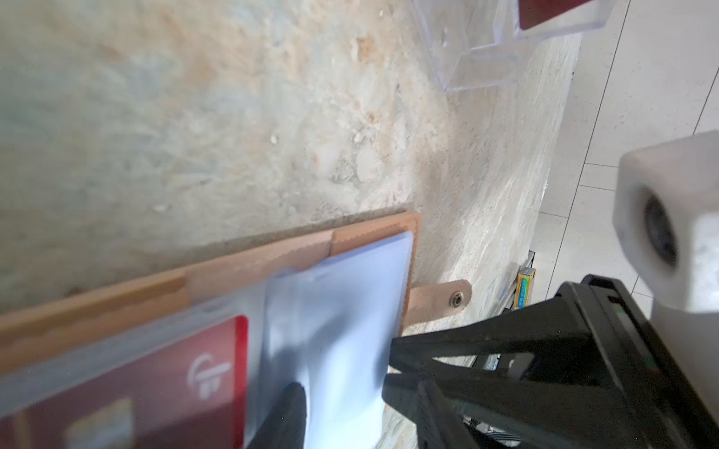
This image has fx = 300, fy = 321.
From where the picture was taken, pixel (237,107) is about 2.6 inches away.
Of pixel (654,169) and pixel (535,90), the more distant from the viewpoint is pixel (535,90).
A straight line from pixel (535,90) to pixel (644,408) would be 10.7 inches long.
Pixel (688,264) lies at roughly 2.4 inches from the camera.
Pixel (644,408) appears at a camera distance of 3.8 inches.
